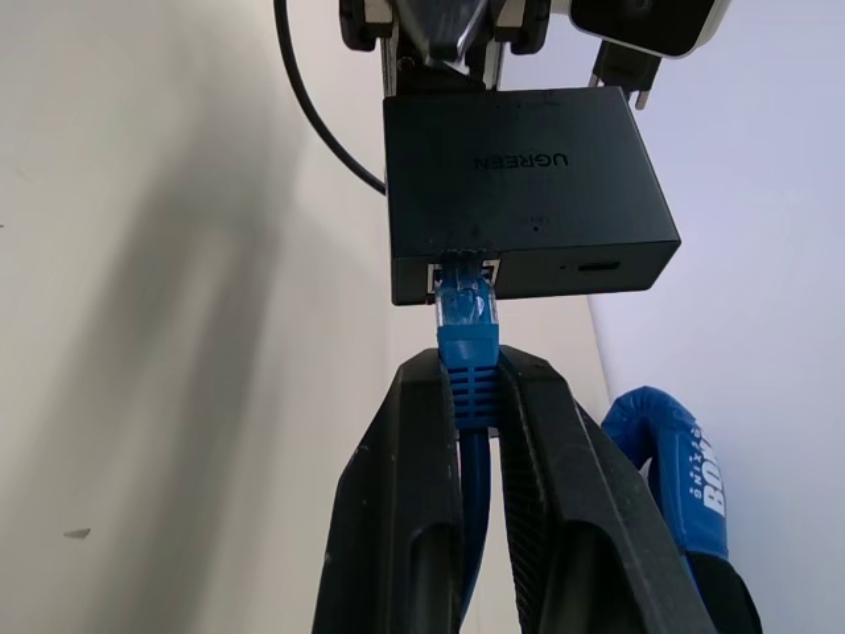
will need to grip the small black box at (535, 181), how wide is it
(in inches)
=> 2.3 in
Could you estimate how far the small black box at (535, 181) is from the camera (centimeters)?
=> 10.9 cm
